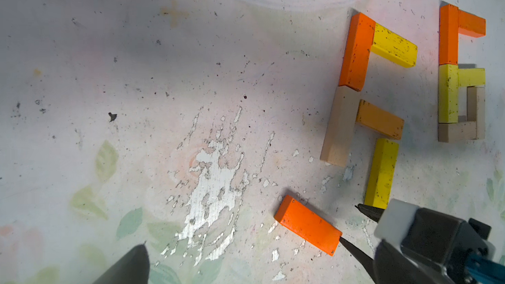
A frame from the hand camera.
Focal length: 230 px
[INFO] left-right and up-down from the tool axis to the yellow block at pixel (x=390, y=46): right: 17.3 centimetres; up: 2.7 centimetres
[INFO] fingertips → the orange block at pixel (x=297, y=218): 16.8 centimetres
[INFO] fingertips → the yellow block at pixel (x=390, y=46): 30.6 centimetres
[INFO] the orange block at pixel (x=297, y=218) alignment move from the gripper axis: right: 3.8 centimetres; down: 11.7 centimetres
